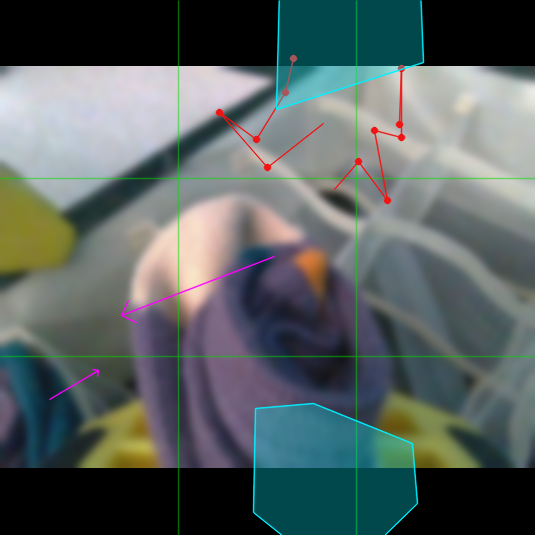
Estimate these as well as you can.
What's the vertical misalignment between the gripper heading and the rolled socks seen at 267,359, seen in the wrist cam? 3.4 cm up.
